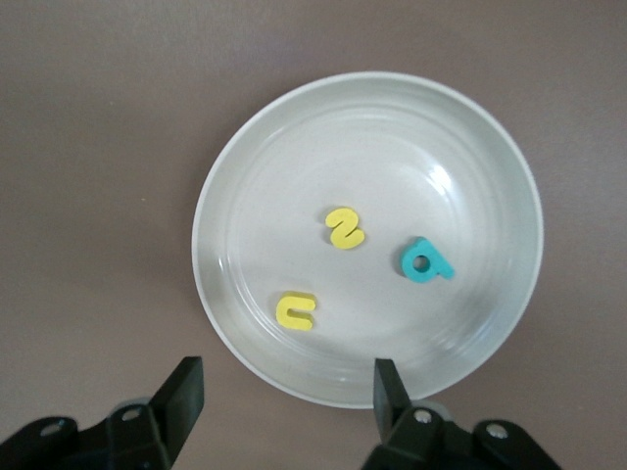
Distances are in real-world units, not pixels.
measured distance the spot at pixel <444, 340> to the spot at pixel <314, 156> - 14.0 cm
farther-by the spot at pixel <502, 392> vs the spot at pixel <426, 35> - 5.8 cm
the spot at pixel <314, 156> range from camera - 21.9 cm
distance camera to the spot at pixel <444, 340> - 23.9 cm
